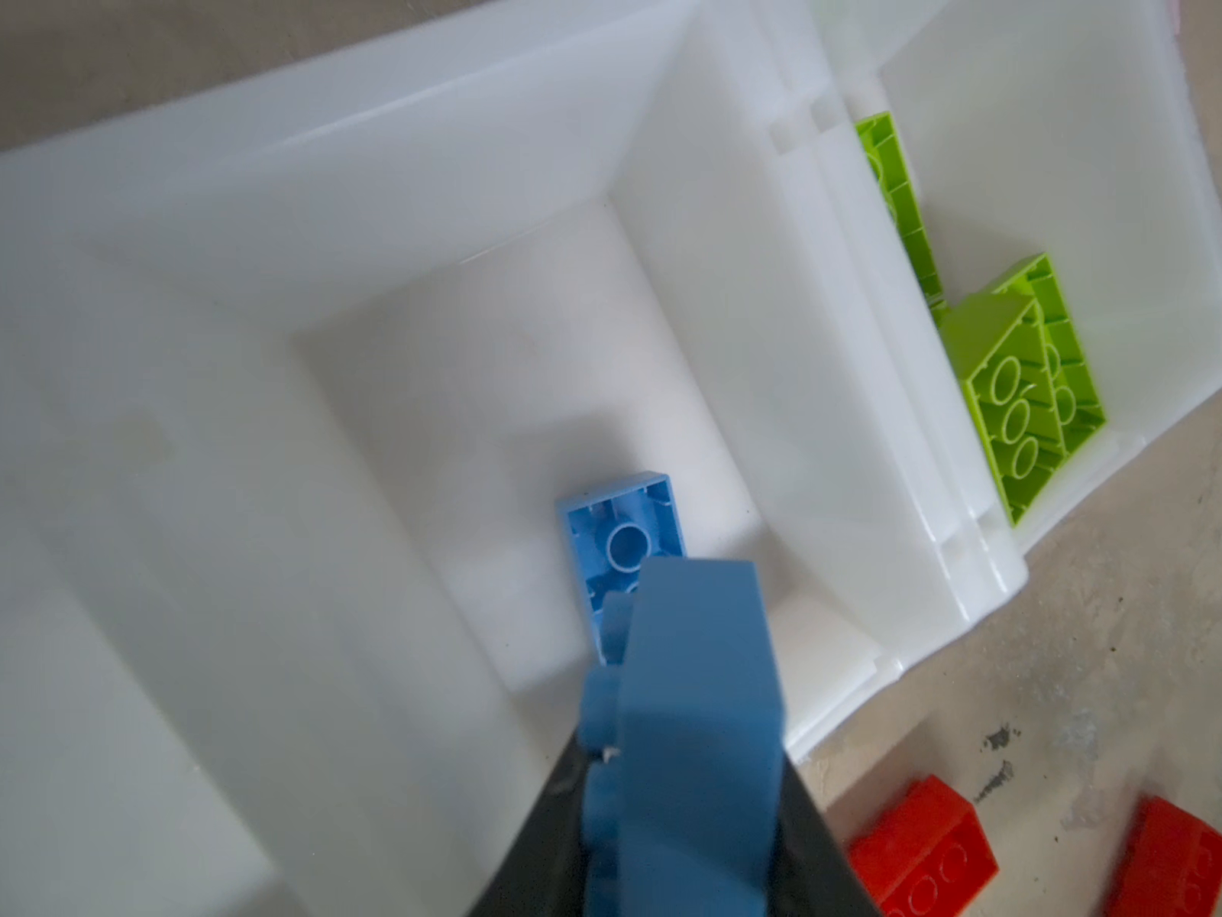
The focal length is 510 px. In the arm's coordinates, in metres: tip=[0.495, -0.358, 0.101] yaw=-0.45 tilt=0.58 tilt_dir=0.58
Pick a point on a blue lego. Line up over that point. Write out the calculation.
Blue lego: pixel (621, 523)
Where the gripper would land: (667, 739)
Gap right in the picture ≈ 0.004 m
Gap up in the picture ≈ 0.031 m
Picture right, in the arm's axes = (cos(yaw), sin(yaw)) = (cos(-0.45), sin(-0.45)) = (0.900, -0.435)
Picture up, in the arm's axes = (-sin(yaw), cos(yaw)) = (0.435, 0.900)
Move = gap right × picture right + gap up × picture up = 0.004 × (0.900, -0.435) + 0.031 × (0.435, 0.900) = (0.017, 0.026) m
Target = tip + move = (0.495, -0.358) + (0.017, 0.026) = (0.512, -0.332) m
Distance to move = √(0.017² + 0.026²) = 0.031 m
Lined up before the move (within 0.02 m)? 0.031 ≥ 0.02, so no
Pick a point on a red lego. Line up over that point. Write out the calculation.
Red lego: pixel (1176, 857)
Where the gripper would land: (667, 739)
Gap right in the picture ≈ 0.273 m
Gap up in the picture ≈ -0.128 m
Picture right, in the arm's axes = (cos(yaw), sin(yaw)) = (cos(-0.45), sin(-0.45)) = (0.900, -0.435)
Picture up, in the arm's axes = (-sin(yaw), cos(yaw)) = (0.435, 0.900)
Move = gap right × picture right + gap up × picture up = 0.273 × (0.900, -0.435) + (-0.128) × (0.435, 0.900) = (0.190, -0.234) m
Target = tip + move = (0.495, -0.358) + (0.190, -0.234) = (0.685, -0.592) m
Distance to move = √(0.190² + (-0.234)²) = 0.301 m
Lined up before the move (within 0.02 m)? 0.301 ≥ 0.02, so no
